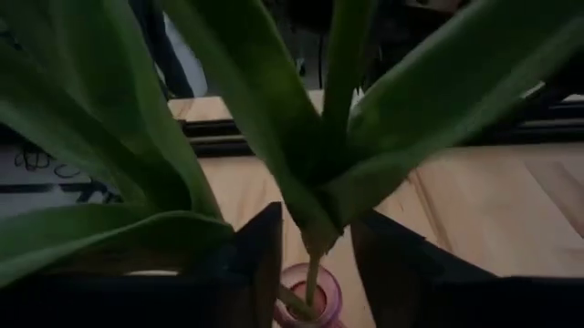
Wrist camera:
Prompt: which way to nudge the arm for the green leaf at (46, 235), left or right
Response: left

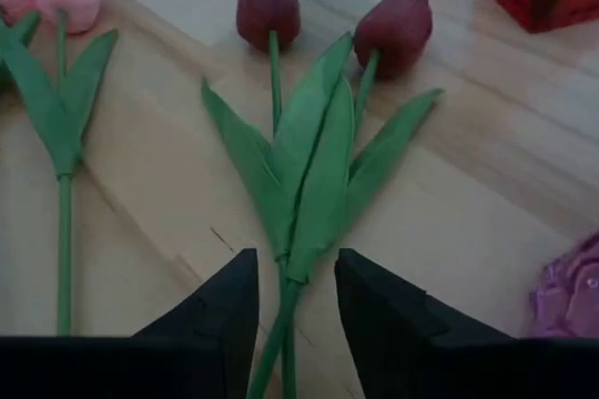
Prompt: which way to nudge the arm for the green leaf at (377, 160), left or right
Response: right

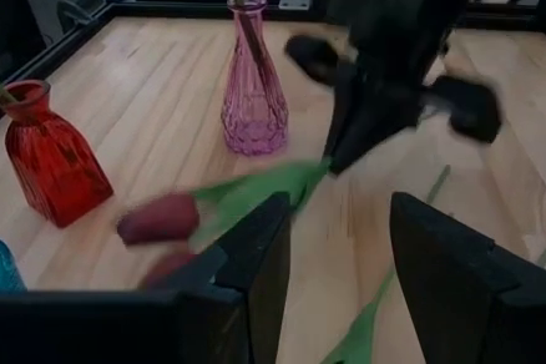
Prompt: which way to nudge the arm for the red vase at (64, 182), left or right
Response: left

